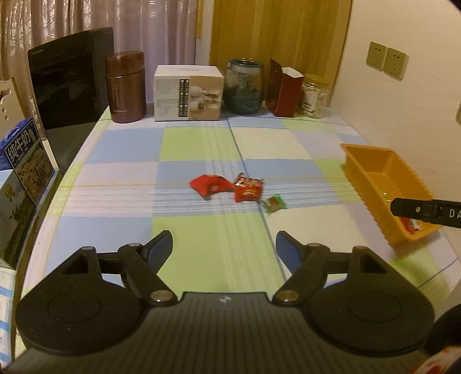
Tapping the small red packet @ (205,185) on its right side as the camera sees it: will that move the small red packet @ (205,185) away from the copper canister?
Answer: No.
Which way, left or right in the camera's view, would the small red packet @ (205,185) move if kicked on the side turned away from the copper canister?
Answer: Left.
